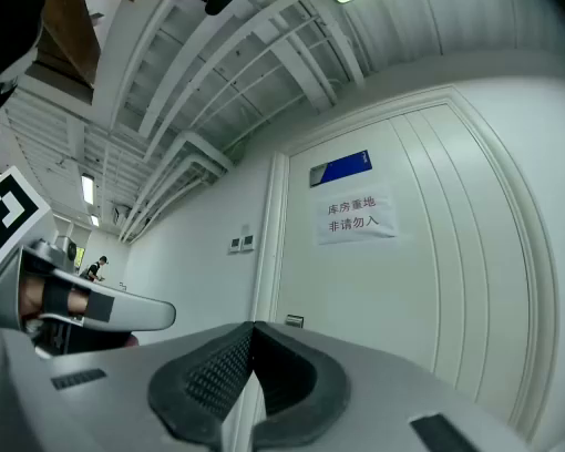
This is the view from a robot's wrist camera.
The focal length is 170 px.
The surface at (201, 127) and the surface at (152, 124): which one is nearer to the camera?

surface at (152, 124)

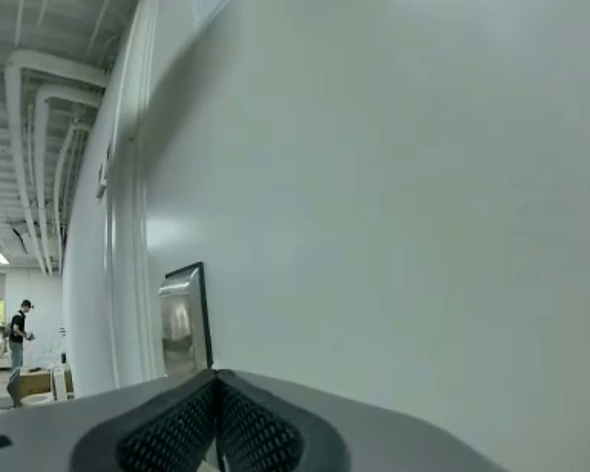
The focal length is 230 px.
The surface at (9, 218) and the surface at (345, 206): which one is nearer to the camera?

surface at (345, 206)

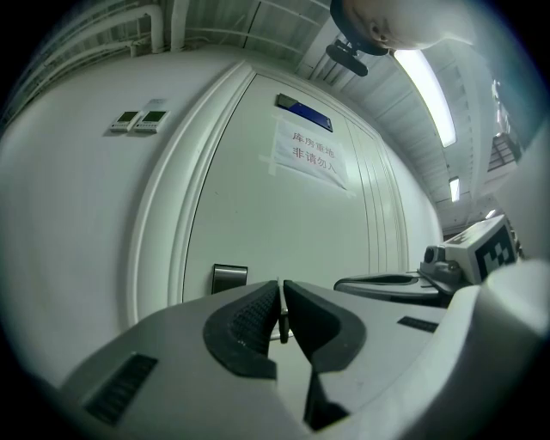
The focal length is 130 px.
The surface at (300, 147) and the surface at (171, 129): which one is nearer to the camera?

surface at (171, 129)

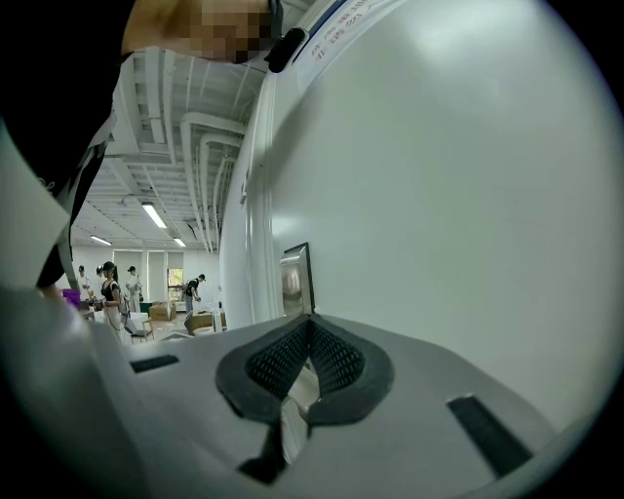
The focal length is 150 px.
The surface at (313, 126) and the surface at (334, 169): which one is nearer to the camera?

surface at (334, 169)

